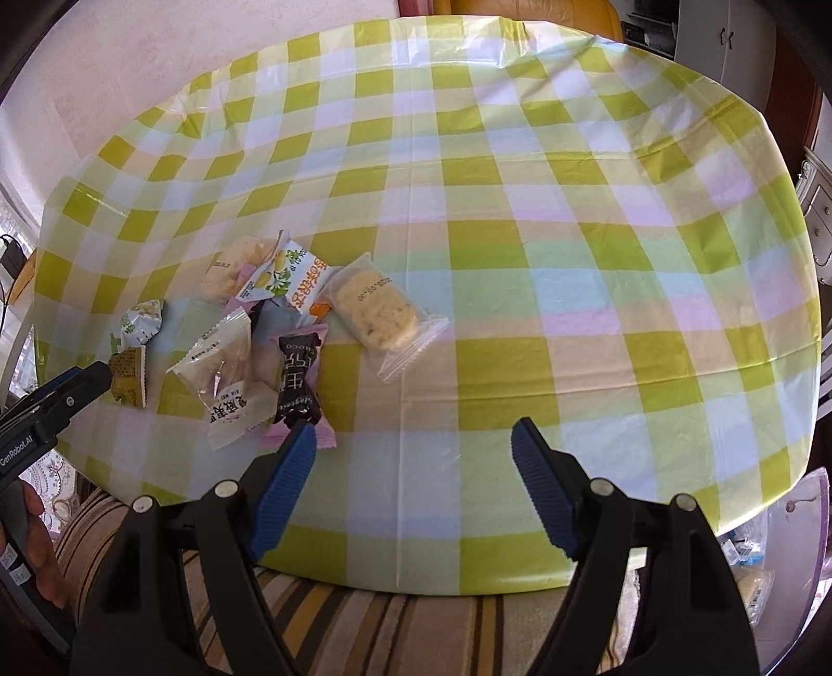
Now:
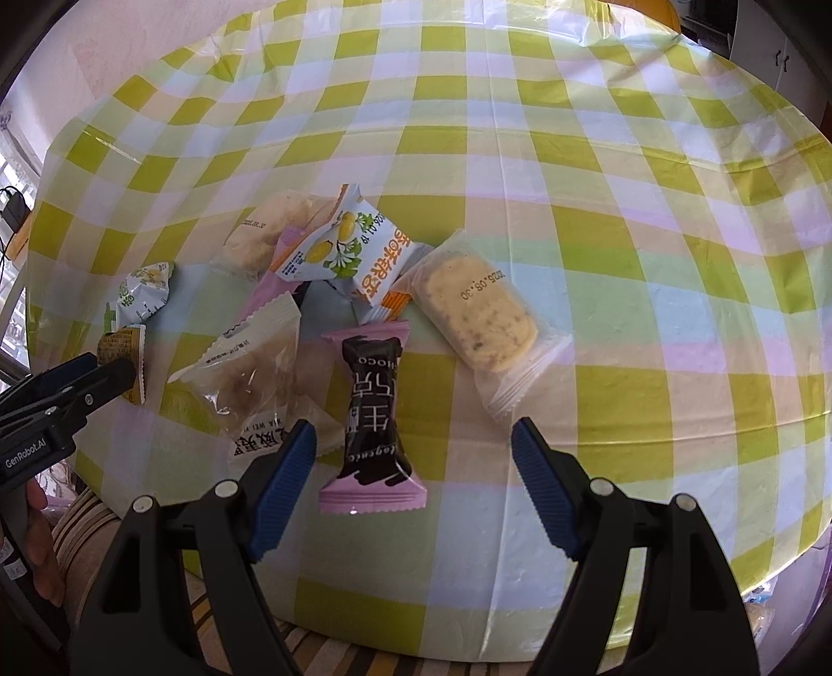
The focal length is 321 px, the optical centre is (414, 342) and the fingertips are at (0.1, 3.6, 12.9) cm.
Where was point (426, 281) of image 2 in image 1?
[336, 292]
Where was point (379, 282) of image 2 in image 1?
[305, 296]
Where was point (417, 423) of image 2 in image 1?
[333, 392]
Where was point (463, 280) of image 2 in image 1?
[360, 287]
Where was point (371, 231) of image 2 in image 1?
[297, 262]
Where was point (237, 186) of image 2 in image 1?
[209, 234]
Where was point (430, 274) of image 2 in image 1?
[339, 287]
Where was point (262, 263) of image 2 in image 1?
[229, 294]
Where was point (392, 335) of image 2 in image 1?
[313, 331]
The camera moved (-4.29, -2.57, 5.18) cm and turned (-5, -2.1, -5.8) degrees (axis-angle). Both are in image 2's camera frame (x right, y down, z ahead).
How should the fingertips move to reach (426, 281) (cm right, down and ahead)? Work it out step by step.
In image 1: (336, 292)
Lens distortion: small
Without the rotation = (336, 292) rotated by (5, 2.1, 5.8) degrees = (354, 256)
Shift in x = 354 − 426 = -72 px
Pixels from centre = 354 − 414 = -60 px
Depth = (focal length × move right − pixels from centre × move ahead) / shift = (321 × (-4.29) − (-60) × 5.18) / (-72) = (-1377.09 − (-310.8)) / (-72) = -1066.29 / (-72) = 14.8 cm
Right of the camera = (x − centre x) × depth / focal length = (426 − 414) × 14.8 / 321 = 0.6 cm
Down from the camera = (y − centre y) × depth / focal length = (281 − 342) × 14.8 / 321 = -2.8 cm
From the fingertips = (right, down, depth) − fingertips = (0.6, -2.8, 14.8) − (0.1, 3.6, 12.9) = (0.5, -6.4, 1.9) cm
Between the fingers? no
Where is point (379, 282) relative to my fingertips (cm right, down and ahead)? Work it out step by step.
In image 1: (305, 296)
Lens distortion: too large to triangulate
Depth by eye ≈ 14.2 cm
Right of the camera = (x − centre x) × depth / focal length = (379 − 414) × 14.2 / 321 = -1.5 cm
Down from the camera = (y − centre y) × depth / focal length = (282 − 342) × 14.2 / 321 = -2.7 cm
From the fingertips = (right, down, depth) − fingertips = (-1.5, -2.7, 14.2) − (0.1, 3.6, 12.9) = (-1.6, -6.3, 1.3) cm
Between the fingers? no
